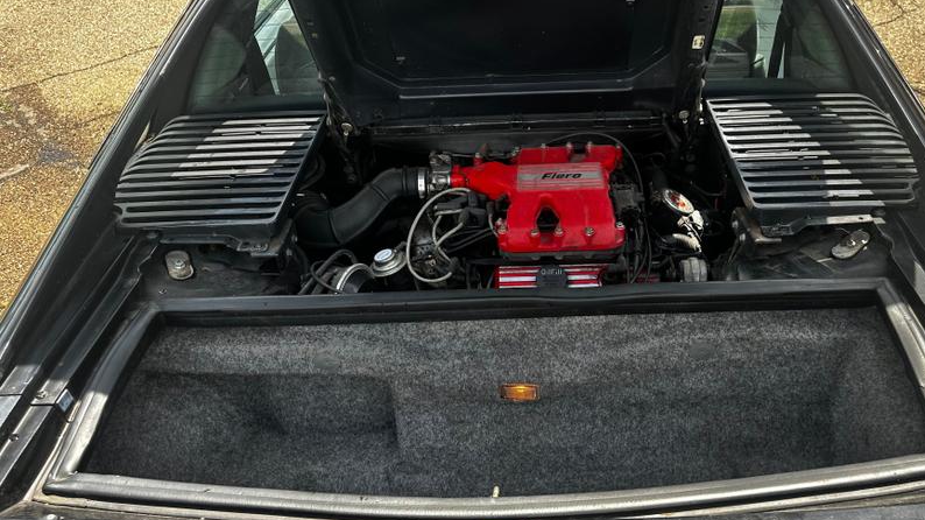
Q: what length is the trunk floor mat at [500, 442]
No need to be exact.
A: 117 centimeters
